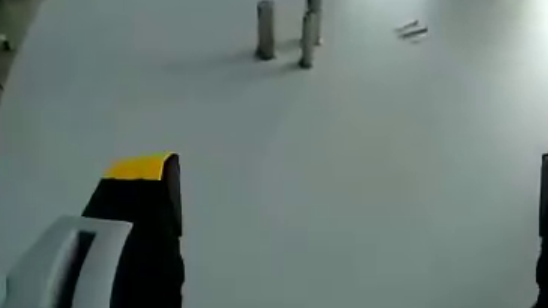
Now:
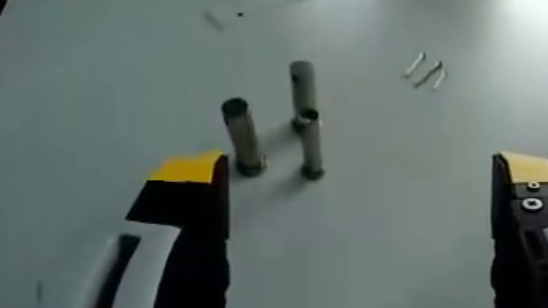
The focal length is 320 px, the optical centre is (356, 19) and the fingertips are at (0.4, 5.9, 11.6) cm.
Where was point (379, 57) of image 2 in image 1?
[382, 17]
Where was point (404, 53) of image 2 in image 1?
[402, 17]
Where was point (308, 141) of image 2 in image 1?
[305, 35]
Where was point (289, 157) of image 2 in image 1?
[292, 53]
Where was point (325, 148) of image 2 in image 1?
[317, 54]
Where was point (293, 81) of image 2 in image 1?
[307, 2]
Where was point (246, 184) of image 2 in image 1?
[256, 64]
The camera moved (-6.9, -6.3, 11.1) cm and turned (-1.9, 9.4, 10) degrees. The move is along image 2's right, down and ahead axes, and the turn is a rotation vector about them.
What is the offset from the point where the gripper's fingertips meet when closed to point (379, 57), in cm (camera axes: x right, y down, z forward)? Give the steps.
In image 1: (382, 17)
Lens distortion: small
Without the rotation = (382, 17) rotated by (1.9, -9.4, -10) degrees = (328, 7)
Parallax in x = 328 − 379 = -51 px
Pixels from centre = 328 − 356 = -28 px
Depth = (focal length × move right − pixels from centre × move ahead) / parallax = (320 × (-6.9) − (-28) × 11.1) / (-51) = (-2208 − (-310.8)) / (-51) = -1897.2 / (-51) = 37.2 cm
Right of the camera = (x − centre x) × depth / focal length = (379 − 356) × 37.2 / 320 = 2.7 cm
Down from the camera = (y − centre y) × depth / focal length = (57 − 19) × 37.2 / 320 = 4.4 cm
From the fingertips = (right, down, depth) − fingertips = (2.7, 4.4, 37.2) − (0.4, 5.9, 11.6) = (2.3, -1.5, 25.6) cm
Between the fingers? no
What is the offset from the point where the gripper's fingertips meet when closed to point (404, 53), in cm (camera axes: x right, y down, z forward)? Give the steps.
In image 1: (402, 17)
Lens distortion: small
Without the rotation = (402, 17) rotated by (1.9, -9.4, -10) degrees = (348, 3)
Parallax in x = 348 − 404 = -56 px
Pixels from centre = 348 − 356 = -8 px
Depth = (focal length × move right − pixels from centre × move ahead) / parallax = (320 × (-6.9) − (-8) × 11.1) / (-56) = (-2208 − (-88.8)) / (-56) = -2119.2 / (-56) = 37.8 cm
Right of the camera = (x − centre x) × depth / focal length = (404 − 356) × 37.8 / 320 = 5.7 cm
Down from the camera = (y − centre y) × depth / focal length = (53 − 19) × 37.8 / 320 = 4.0 cm
From the fingertips = (right, down, depth) − fingertips = (5.7, 4.0, 37.8) − (0.4, 5.9, 11.6) = (5.3, -1.9, 26.2) cm
Between the fingers? no
